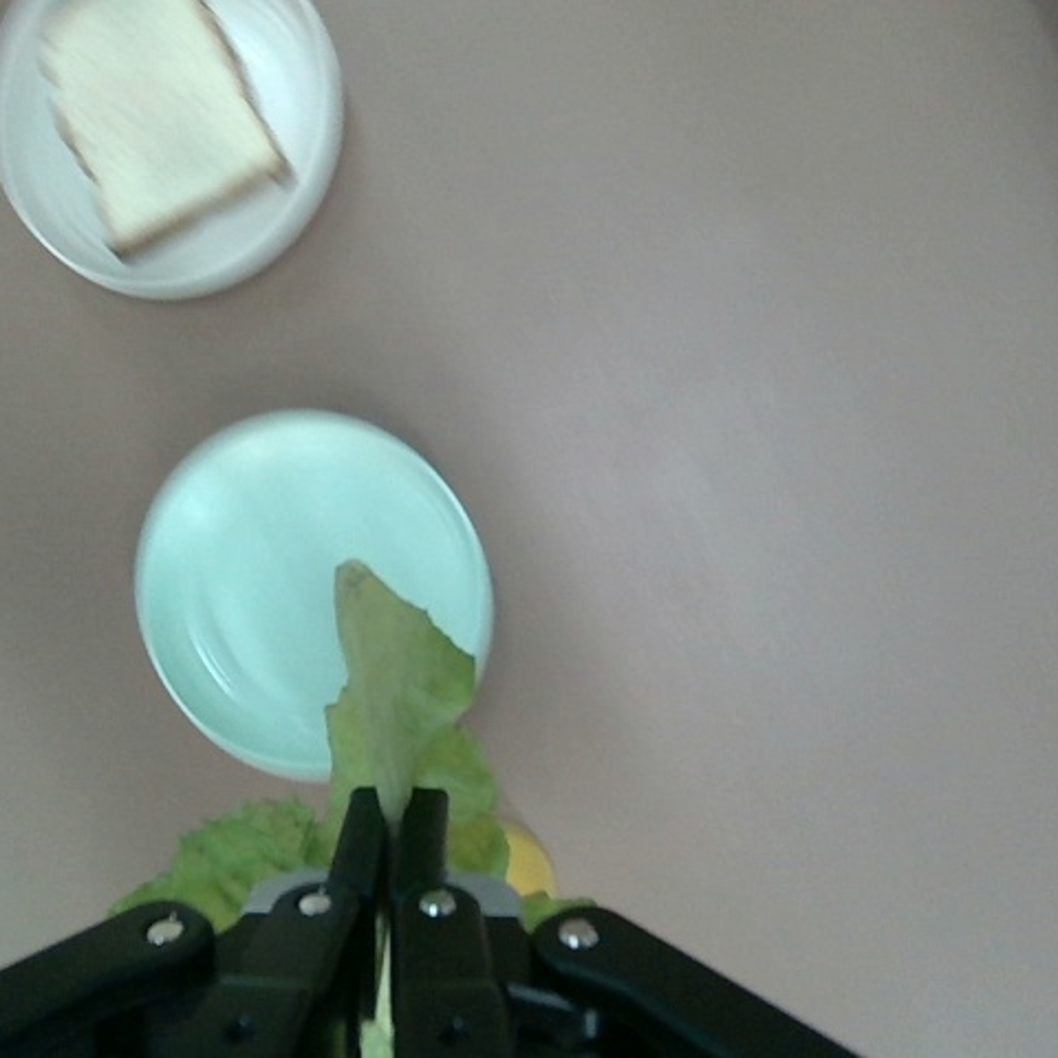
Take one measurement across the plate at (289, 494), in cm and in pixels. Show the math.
Real span ≈ 19.7 cm
Edge pixels: (163, 680), (446, 485)
Apparent span = √((446 − 163)² + (680 − 485)²) = 344 px
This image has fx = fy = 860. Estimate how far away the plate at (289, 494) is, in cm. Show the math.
Depth = focal length × real span / apparent span = 860 × 19.7 / 344 = 49.2 cm
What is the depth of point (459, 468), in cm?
48.0
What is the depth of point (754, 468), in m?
0.460
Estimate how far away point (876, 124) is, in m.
0.441
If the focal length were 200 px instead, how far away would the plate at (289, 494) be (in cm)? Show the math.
Depth = focal length × real span / apparent span = 200 × 19.7 / 344 = 11.5 cm
